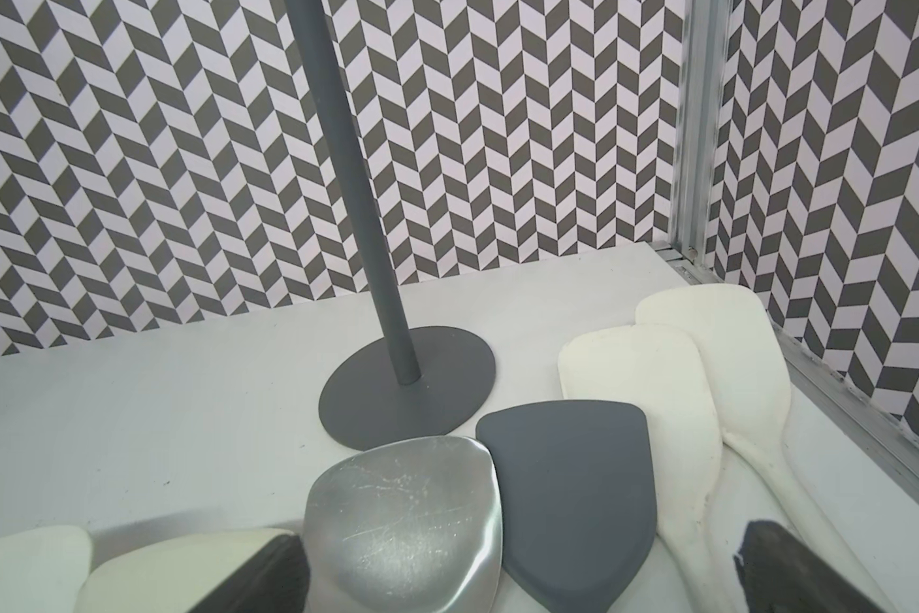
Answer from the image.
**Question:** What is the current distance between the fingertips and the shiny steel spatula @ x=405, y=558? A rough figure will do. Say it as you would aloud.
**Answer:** Eleven centimetres

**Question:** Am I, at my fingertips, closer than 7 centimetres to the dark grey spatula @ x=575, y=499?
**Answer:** No

